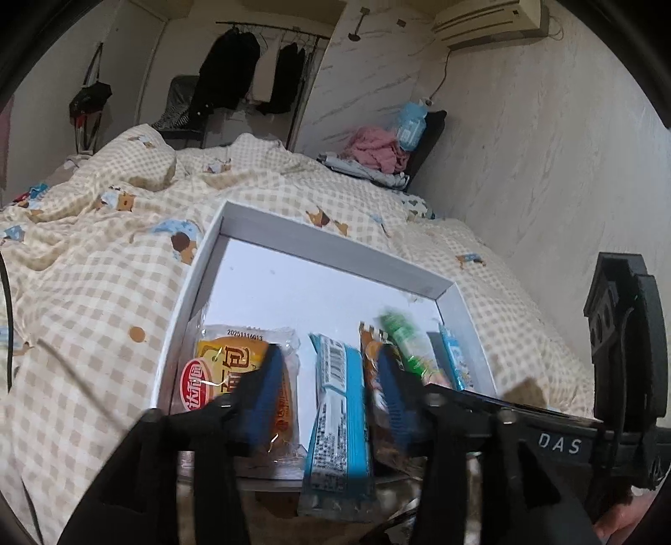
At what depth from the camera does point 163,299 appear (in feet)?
0.452

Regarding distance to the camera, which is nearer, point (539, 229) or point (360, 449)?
point (360, 449)

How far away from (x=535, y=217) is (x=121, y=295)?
92.1cm

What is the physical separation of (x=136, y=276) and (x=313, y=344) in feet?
0.436

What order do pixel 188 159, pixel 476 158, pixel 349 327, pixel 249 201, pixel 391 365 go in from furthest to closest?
pixel 476 158
pixel 188 159
pixel 249 201
pixel 349 327
pixel 391 365

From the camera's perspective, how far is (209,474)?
0.152 ft

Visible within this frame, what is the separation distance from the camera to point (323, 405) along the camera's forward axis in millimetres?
126

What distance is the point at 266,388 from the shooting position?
0.087 meters

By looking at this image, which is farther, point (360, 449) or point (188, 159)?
point (188, 159)

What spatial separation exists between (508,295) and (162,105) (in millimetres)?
2602

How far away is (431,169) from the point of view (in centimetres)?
115.8

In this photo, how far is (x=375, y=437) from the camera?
12.2cm

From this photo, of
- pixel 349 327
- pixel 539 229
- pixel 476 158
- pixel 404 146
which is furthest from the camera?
pixel 404 146

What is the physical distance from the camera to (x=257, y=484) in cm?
9.6

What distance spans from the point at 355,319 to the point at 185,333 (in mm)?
137

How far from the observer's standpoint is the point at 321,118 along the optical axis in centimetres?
144.6

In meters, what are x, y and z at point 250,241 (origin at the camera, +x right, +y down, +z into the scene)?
(-0.069, -0.040, 0.218)

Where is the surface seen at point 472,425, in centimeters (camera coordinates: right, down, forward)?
(4.3, 4.1, 6.0)

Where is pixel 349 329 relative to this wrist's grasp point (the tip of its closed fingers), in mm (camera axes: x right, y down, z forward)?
(17, 0, 79)

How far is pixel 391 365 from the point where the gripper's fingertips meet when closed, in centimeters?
4.0

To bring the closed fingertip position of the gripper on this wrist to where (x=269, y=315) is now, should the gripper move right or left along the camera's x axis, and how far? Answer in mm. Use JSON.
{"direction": "left", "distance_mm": 43}

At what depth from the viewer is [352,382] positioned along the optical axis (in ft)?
0.484

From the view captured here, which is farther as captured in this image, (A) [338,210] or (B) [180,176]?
(B) [180,176]

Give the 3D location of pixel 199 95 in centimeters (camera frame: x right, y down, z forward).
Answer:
(-91.9, -135.3, 128.1)

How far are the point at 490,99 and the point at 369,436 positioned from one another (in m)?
1.268

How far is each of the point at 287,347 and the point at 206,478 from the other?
0.328 ft

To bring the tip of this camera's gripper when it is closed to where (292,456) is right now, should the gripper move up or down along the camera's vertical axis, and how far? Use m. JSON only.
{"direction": "down", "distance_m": 0.048}
